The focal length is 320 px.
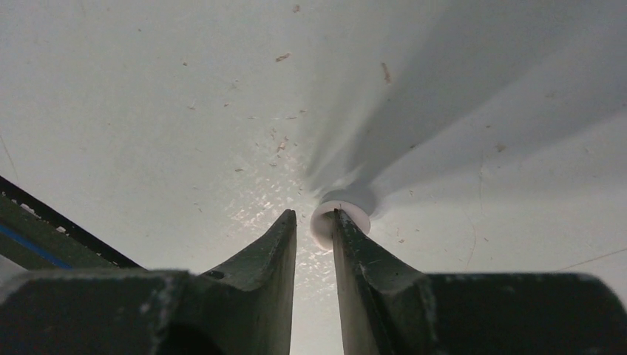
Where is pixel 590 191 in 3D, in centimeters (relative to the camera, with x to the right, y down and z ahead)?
(10.1, 0.5, 11.5)

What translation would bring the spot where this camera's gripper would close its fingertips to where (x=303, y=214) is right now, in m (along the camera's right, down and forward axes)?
(-0.006, 0.001, 0.014)

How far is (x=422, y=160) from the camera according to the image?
0.414 feet

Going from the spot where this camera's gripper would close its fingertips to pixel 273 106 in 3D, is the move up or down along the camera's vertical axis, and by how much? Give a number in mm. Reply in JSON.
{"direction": "up", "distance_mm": 46}

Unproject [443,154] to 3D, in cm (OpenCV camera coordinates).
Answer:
(4.9, -1.0, 12.2)

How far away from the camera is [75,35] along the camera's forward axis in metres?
0.132

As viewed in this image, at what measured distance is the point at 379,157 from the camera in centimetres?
13.0

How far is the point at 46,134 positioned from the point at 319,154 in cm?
16.1

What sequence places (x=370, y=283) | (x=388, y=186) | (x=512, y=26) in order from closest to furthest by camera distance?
(x=370, y=283) → (x=512, y=26) → (x=388, y=186)

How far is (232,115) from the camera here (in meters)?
0.137

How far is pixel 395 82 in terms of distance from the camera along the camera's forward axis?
0.110 meters

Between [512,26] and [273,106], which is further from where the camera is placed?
[273,106]

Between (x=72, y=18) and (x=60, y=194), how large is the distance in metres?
0.139

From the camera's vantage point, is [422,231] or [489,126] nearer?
[489,126]

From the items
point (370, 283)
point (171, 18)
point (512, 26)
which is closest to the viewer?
point (370, 283)

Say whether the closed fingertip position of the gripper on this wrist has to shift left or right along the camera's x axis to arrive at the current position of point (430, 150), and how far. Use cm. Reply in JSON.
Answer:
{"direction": "right", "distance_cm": 4.5}

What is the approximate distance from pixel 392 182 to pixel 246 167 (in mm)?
69

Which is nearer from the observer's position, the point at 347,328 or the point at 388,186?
the point at 347,328

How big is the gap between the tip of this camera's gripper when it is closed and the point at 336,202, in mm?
12

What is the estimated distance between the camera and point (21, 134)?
185mm

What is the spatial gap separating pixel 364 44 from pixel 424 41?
1.9cm

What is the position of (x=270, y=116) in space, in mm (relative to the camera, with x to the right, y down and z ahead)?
(-19, -26, 132)

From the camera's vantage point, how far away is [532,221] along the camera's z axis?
130mm

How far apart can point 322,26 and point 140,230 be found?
0.188 meters

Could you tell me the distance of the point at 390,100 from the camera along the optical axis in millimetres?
114

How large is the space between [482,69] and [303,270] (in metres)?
0.145

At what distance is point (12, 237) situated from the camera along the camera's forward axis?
275 mm
